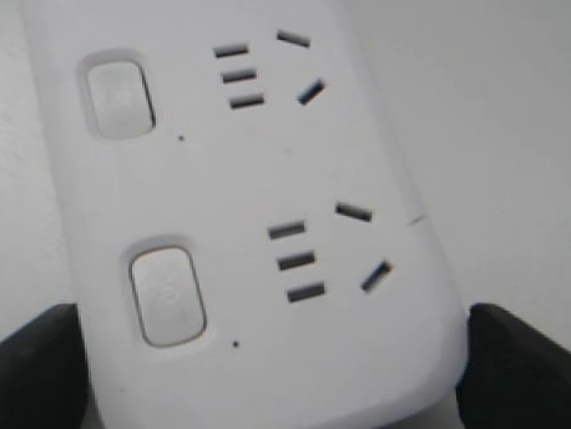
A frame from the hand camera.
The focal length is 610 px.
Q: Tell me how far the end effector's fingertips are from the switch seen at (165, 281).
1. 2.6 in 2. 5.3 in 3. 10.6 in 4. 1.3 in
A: 4. 1.3 in
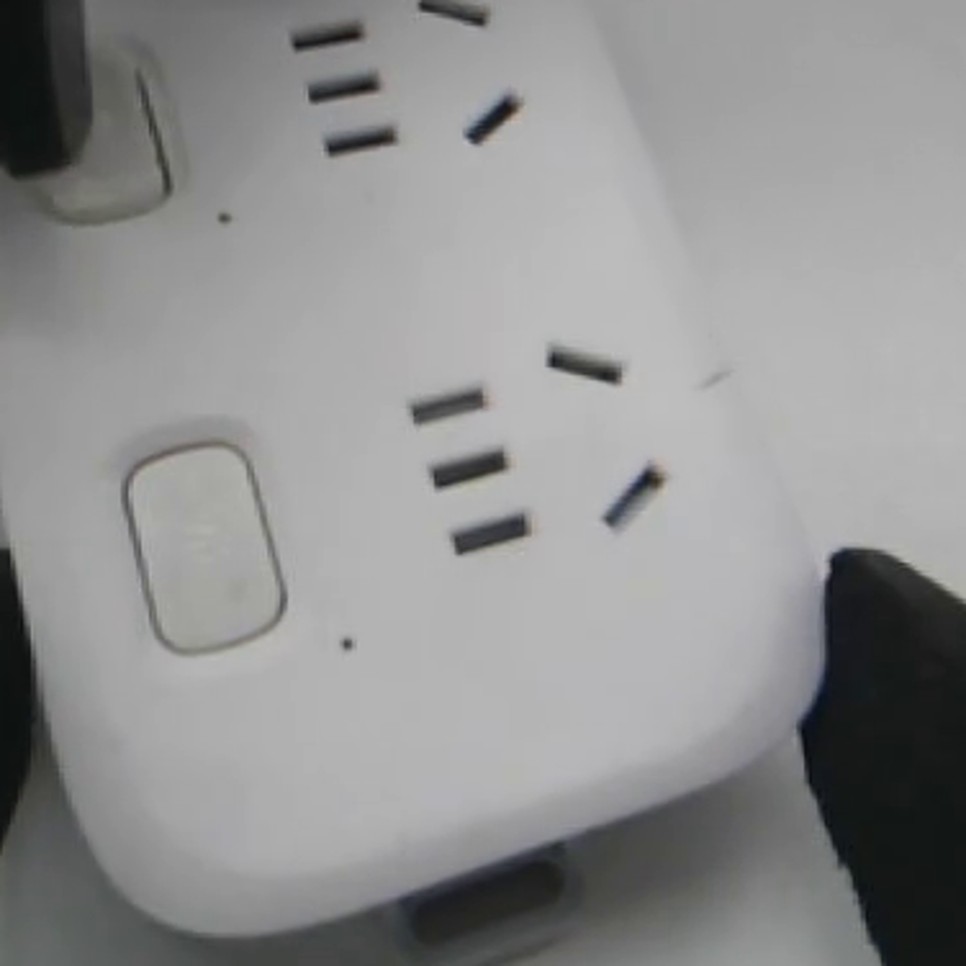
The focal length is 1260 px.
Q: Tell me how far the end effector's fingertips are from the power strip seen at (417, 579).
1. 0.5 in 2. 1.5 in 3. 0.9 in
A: 3. 0.9 in
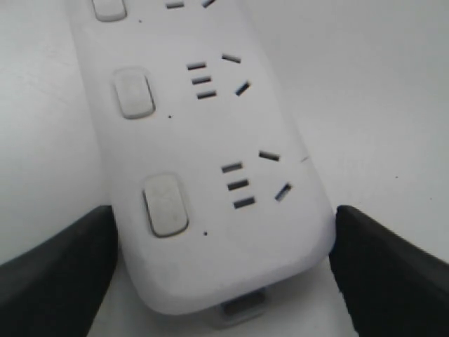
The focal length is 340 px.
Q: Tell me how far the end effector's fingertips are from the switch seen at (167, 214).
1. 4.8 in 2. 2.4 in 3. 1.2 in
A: 3. 1.2 in
